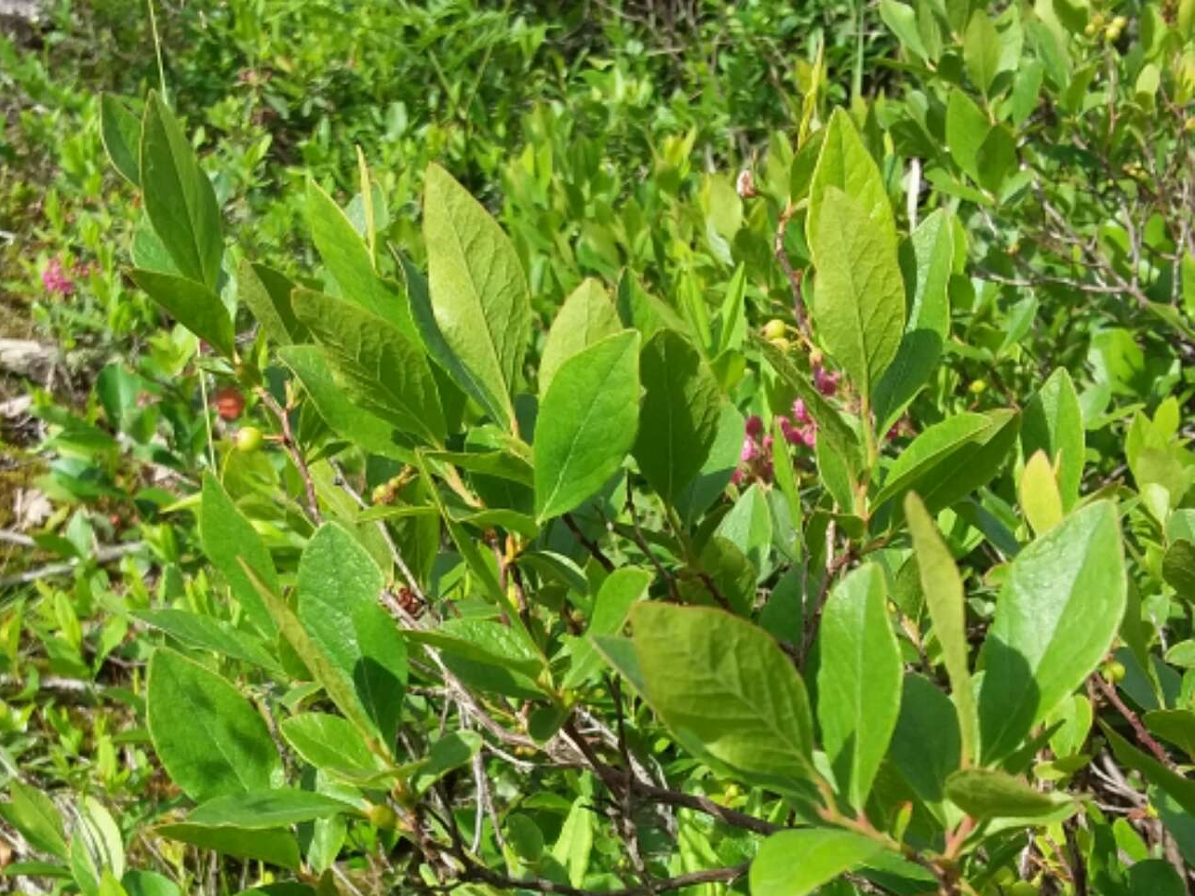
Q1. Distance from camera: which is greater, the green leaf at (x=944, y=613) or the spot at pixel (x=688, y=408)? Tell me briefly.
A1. The spot at pixel (x=688, y=408), I'd say.

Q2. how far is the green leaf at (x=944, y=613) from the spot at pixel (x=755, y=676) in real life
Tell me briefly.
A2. Roughly 3.3 centimeters.

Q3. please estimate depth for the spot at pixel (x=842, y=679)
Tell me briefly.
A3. Roughly 33.2 centimeters.

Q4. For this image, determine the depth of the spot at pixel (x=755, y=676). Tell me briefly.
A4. About 32.4 centimeters.

